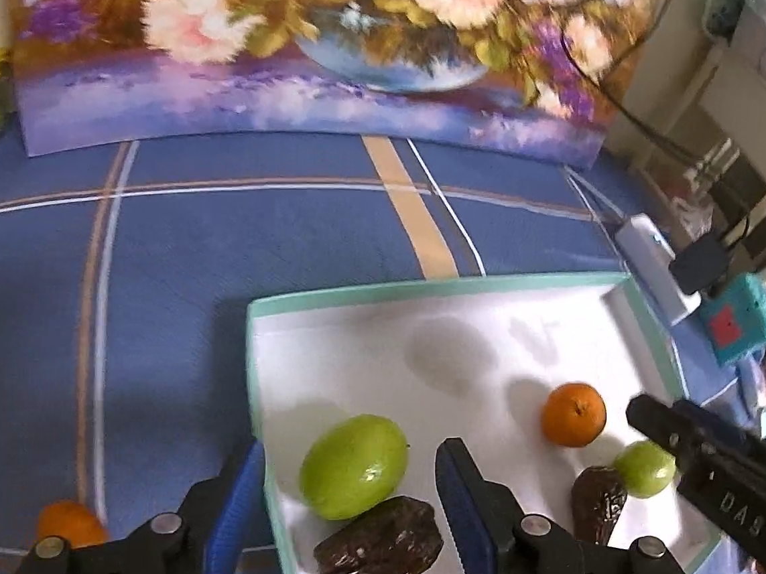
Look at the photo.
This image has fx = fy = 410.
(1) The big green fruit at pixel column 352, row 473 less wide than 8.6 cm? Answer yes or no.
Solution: yes
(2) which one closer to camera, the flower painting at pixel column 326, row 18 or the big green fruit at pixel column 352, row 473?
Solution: the big green fruit
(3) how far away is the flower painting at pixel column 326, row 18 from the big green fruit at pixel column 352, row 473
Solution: 30.2 cm
